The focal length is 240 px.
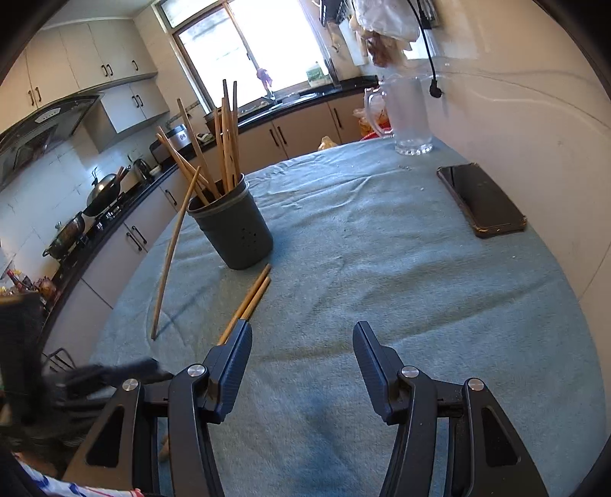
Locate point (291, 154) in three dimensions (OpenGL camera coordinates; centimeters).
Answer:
(-6.4, 71.6, -141.4)

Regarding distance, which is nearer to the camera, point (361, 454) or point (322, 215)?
point (361, 454)

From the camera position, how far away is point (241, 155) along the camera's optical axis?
1431mm

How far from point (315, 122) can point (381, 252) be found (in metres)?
1.320

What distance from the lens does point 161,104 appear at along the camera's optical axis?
1.479 metres

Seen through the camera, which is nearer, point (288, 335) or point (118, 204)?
point (288, 335)

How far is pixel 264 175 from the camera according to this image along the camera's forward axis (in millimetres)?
531

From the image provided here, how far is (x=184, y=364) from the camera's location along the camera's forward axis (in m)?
0.218

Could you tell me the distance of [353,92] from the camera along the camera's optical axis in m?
1.078

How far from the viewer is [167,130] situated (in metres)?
1.723

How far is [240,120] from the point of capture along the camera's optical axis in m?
1.689

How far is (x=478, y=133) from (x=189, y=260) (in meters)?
0.662

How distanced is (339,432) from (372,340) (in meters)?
0.088

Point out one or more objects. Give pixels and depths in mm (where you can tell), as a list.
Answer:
- dark grey utensil cup (234, 229): 259 mm
- dark phone (481, 199): 221 mm
- glass mug (409, 115)

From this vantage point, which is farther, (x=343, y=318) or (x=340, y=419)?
(x=343, y=318)

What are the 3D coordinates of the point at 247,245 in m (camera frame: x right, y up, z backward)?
(-0.064, 0.022, -0.278)

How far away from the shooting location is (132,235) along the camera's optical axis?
99.4 cm

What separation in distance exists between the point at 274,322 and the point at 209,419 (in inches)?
6.23
